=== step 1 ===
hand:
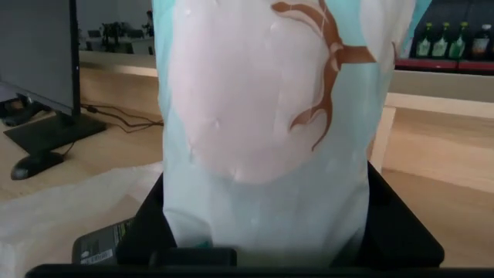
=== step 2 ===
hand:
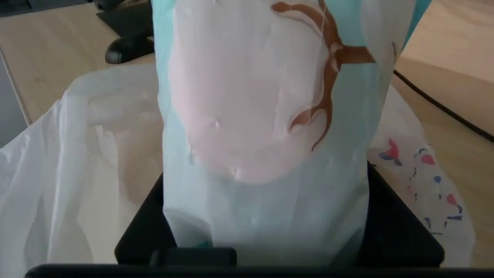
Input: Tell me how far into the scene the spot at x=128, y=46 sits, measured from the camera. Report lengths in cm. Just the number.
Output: 39.1
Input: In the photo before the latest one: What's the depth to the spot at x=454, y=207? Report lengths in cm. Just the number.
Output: 34.4
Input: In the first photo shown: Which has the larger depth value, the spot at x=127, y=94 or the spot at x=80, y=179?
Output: spot at x=127, y=94
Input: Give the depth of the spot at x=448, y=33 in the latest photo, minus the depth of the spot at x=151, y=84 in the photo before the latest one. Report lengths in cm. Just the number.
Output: -34.1
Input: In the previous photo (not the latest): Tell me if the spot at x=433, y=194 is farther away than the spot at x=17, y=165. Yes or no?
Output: No
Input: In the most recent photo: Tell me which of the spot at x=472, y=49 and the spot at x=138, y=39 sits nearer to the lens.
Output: spot at x=472, y=49
